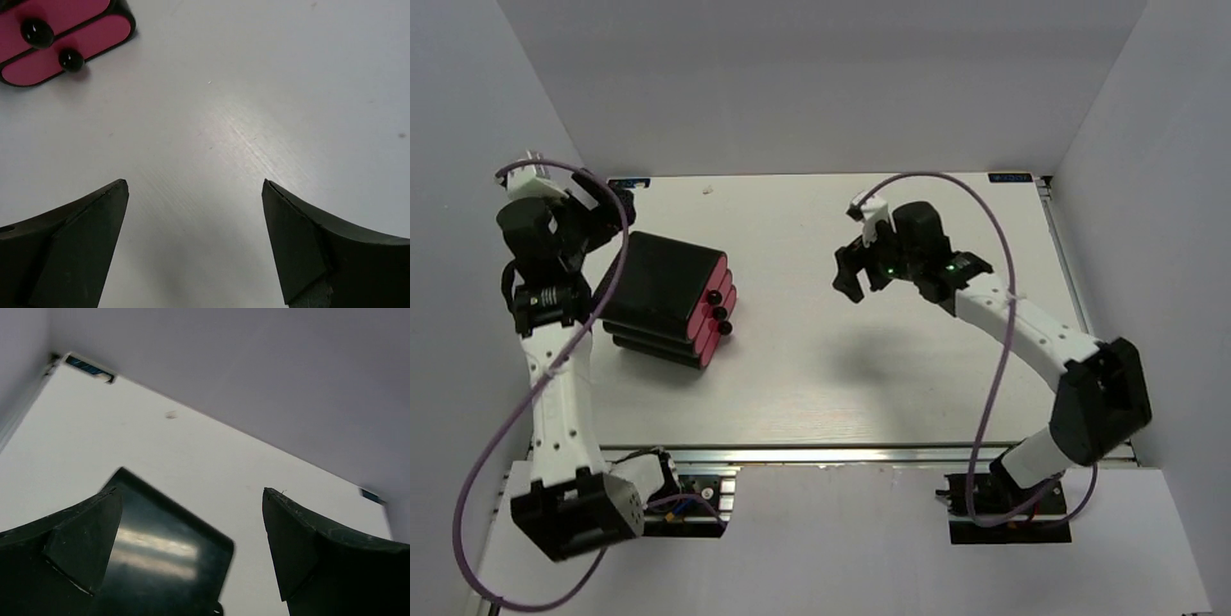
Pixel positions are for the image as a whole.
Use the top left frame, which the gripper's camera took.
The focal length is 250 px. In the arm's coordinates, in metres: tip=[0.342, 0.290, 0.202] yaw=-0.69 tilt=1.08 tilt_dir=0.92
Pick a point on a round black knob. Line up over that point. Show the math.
Round black knob: at (37, 30)
Spot straight below the gripper: (210, 196)
Offset right in the picture ~ -0.178 m
Offset up in the picture ~ 0.166 m
Picture right, in the arm's axes = (cos(yaw), sin(yaw)) = (cos(-0.69), sin(-0.69)) = (0.771, -0.637)
Picture up, in the arm's axes = (-sin(yaw), cos(yaw)) = (0.637, 0.771)
Move = offset right * picture right + offset up * picture up = -0.178 * (0.771, -0.637) + 0.166 * (0.637, 0.771) = (-0.031, 0.241) m
Target = tip + move = (0.342, 0.290) + (-0.031, 0.241) = (0.311, 0.531) m
Distance to move = sqrt((-0.031)**2 + 0.241**2) = 0.243 m
Lined up before moving (within 0.02 m)? 0.243 >= 0.02, so no
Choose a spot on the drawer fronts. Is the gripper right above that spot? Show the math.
Drawer fronts: at (58, 25)
Spot straight below the gripper: (210, 196)
Offset right in the picture ~ -0.168 m
Offset up in the picture ~ 0.185 m
Picture right, in the arm's axes = (cos(yaw), sin(yaw)) = (cos(-0.69), sin(-0.69)) = (0.771, -0.637)
Picture up, in the arm's axes = (-sin(yaw), cos(yaw)) = (0.637, 0.771)
Move = offset right * picture right + offset up * picture up = -0.168 * (0.771, -0.637) + 0.185 * (0.637, 0.771) = (-0.012, 0.250) m
Target = tip + move = (0.342, 0.290) + (-0.012, 0.250) = (0.330, 0.540) m
Distance to move = sqrt((-0.012)**2 + 0.250**2) = 0.250 m
Lined up (within 0.02 m)? 0.250 >= 0.02, so no
